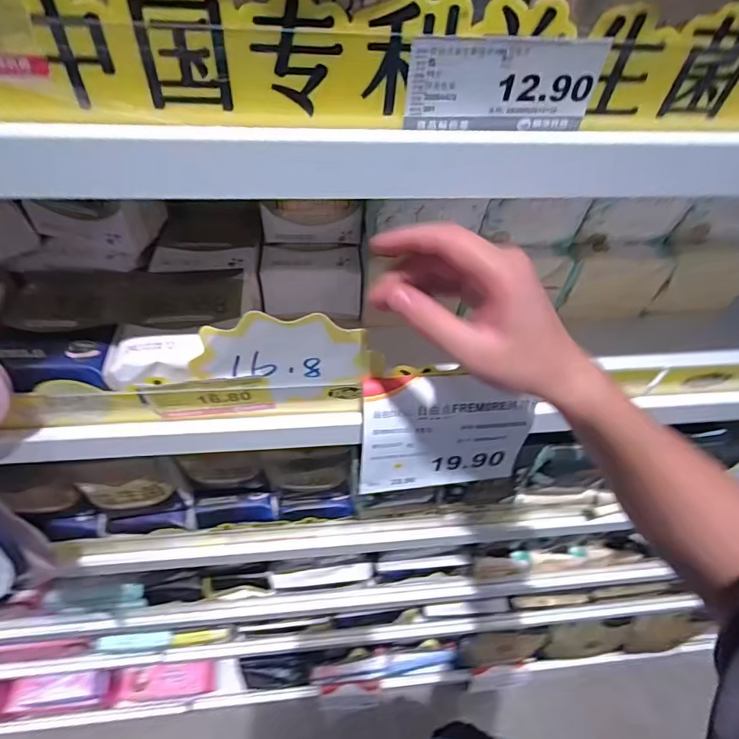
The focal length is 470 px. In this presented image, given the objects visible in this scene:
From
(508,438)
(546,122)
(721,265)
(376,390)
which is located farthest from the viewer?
(721,265)

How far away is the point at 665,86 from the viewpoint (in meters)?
0.228

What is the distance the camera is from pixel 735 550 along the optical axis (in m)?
0.269

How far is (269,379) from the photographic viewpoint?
1.142ft

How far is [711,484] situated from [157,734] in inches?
57.27

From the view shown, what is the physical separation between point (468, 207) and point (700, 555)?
11.05 inches

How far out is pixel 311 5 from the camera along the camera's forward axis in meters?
0.189

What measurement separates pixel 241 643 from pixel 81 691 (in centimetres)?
36.7

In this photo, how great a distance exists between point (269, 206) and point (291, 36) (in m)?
0.230

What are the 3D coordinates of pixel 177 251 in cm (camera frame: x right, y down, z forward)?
(-17.6, -10.8, 43.3)

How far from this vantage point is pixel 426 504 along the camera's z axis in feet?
1.772

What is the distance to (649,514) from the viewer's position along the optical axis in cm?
29.7

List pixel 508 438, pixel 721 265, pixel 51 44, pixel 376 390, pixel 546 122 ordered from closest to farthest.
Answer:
pixel 51 44
pixel 546 122
pixel 376 390
pixel 508 438
pixel 721 265

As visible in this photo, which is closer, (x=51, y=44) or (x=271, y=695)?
(x=51, y=44)

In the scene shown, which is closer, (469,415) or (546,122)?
(546,122)

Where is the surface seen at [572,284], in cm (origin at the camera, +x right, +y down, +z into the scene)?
(19.4, -8.0, 45.7)

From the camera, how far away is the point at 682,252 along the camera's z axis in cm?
45.2

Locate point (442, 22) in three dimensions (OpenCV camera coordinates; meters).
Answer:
(0.030, -0.143, 0.199)

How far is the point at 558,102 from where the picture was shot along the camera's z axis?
22.8cm

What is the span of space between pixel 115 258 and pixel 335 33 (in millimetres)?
297

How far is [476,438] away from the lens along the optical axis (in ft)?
1.278

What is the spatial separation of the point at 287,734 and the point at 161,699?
0.345m
